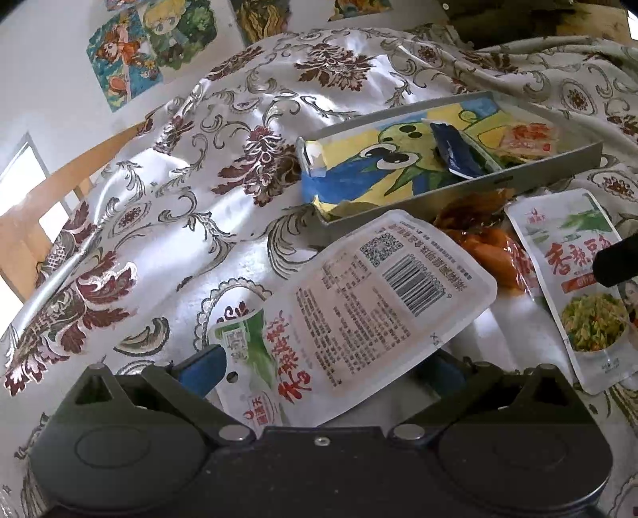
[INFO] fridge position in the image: no fridge in this image
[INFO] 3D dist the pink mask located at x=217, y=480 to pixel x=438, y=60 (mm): can't see any pink mask
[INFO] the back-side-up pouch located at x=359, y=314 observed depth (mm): 151
